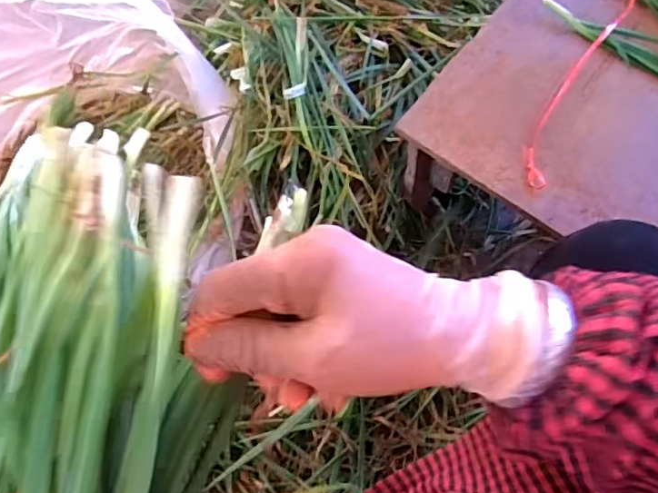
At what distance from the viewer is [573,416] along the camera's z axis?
0.650 feet

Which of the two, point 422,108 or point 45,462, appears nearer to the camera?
point 45,462

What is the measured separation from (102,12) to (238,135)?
252mm

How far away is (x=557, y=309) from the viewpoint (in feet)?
0.72

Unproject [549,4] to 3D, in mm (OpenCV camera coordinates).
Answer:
(276, -301, 631)

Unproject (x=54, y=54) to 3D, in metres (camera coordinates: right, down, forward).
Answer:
(-0.383, -0.273, 0.841)

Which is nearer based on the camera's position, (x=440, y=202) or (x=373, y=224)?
(x=373, y=224)

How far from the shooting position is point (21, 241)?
0.26 m

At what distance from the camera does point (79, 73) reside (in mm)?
867

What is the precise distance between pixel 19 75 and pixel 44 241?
2.365 ft

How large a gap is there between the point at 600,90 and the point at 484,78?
0.463 feet

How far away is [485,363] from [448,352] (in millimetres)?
17

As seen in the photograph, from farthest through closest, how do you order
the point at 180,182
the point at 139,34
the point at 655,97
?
the point at 139,34 > the point at 655,97 > the point at 180,182

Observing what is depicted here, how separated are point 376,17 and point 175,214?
69.2cm

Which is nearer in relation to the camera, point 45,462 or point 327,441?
point 45,462

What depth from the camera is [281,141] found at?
74.8 centimetres

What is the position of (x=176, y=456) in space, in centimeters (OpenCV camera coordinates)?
(-7.1, 10.1, 26.2)

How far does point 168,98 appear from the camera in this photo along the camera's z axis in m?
0.89

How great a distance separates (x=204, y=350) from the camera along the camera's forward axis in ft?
0.76

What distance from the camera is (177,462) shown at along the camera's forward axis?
26.2 cm

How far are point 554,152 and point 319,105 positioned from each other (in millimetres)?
328

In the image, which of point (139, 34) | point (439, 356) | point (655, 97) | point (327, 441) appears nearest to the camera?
point (439, 356)

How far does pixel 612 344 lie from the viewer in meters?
0.20
